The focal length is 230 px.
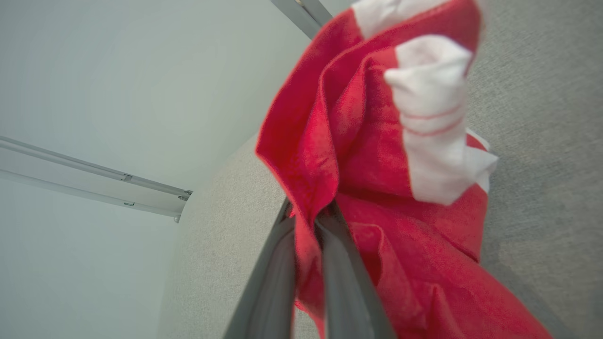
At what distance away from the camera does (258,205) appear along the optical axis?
344 millimetres

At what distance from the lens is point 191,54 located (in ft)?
1.982

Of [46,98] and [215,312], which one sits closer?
[215,312]

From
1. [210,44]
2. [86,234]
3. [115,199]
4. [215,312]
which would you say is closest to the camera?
[215,312]

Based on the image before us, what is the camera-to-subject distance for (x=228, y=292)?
33.0cm

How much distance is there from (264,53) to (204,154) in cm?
49.8

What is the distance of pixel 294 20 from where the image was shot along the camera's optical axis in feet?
1.817

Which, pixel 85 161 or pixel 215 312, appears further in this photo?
pixel 85 161

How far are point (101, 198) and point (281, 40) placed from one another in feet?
3.178

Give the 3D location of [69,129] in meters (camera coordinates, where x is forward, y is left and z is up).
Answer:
(0.738, 0.777, 0.137)

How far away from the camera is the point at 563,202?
5.02 inches

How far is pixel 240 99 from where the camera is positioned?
0.735 metres

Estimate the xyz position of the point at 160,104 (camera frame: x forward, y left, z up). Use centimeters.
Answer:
(72.7, 45.2, 20.9)

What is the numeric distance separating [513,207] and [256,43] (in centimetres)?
62.2

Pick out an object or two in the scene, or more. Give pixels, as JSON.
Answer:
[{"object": "garment", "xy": [377, 164]}]

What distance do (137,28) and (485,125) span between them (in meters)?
0.716

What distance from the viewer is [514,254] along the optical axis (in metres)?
0.136

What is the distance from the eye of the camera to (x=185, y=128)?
2.678ft
